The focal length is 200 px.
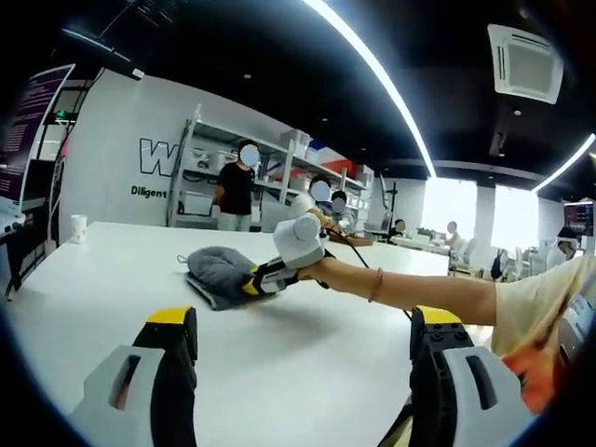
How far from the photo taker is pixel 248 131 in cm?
296.6

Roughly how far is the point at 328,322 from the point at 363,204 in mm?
5038

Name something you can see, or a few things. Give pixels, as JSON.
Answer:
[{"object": "white table", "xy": [112, 279]}]

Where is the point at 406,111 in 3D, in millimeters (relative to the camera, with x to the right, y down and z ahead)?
(1485, -1592, 2191)

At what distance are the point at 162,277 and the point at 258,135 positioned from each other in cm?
325.7

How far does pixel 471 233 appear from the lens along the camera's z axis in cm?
431.9

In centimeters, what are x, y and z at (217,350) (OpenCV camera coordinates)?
(-10.8, 16.2, 19.6)

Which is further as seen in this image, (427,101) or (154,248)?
(427,101)

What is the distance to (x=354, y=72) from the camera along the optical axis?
77.51 inches

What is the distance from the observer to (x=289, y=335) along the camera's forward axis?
0.876ft

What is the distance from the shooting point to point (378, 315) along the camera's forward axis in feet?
1.203

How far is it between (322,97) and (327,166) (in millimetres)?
2170

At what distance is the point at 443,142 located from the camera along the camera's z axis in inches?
132.41

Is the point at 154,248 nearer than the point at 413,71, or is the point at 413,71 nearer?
the point at 154,248

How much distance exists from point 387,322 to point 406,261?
87.7cm

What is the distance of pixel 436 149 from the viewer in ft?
12.697

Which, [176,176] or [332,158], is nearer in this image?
[176,176]

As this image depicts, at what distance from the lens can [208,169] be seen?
199.5cm
